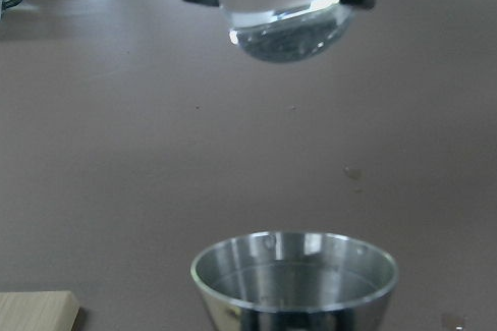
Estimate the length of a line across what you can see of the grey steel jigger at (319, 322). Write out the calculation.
Actual size ≈ 3.9 cm
Edge pixels: (212, 322), (379, 322)
Size in the image = 379 - 212 = 167 px
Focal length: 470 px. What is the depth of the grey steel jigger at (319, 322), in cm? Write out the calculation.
Depth = focal length * actual size / size in the image = 470 * 3.9 / 167 = 11.0 cm
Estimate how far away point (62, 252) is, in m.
0.340
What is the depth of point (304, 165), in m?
0.384
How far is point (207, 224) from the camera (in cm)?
34.5
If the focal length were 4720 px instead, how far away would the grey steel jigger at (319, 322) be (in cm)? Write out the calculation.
Depth = focal length * actual size / size in the image = 4720 * 3.9 / 167 = 110.2 cm
